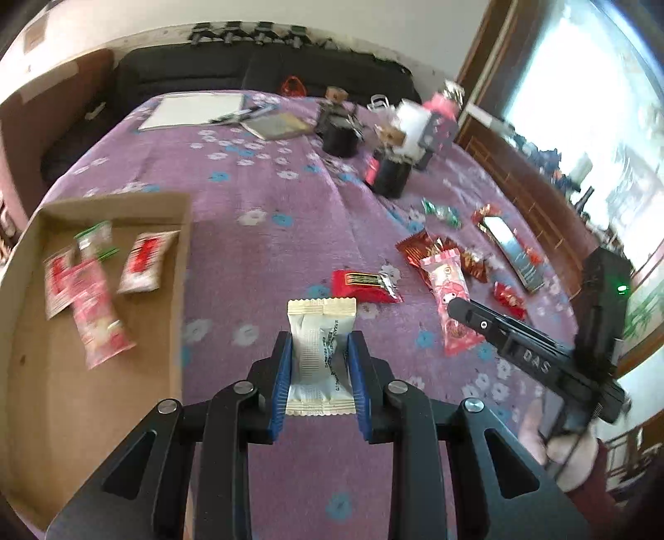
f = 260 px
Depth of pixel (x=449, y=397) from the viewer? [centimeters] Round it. 19 cm
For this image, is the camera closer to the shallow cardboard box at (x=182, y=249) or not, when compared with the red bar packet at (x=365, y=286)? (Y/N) Y
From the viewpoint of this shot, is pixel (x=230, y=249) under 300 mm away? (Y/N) Y
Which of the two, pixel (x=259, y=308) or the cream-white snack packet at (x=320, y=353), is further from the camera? pixel (x=259, y=308)
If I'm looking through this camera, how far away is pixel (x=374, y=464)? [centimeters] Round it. 14 cm
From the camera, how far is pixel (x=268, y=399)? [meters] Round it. 0.07 m
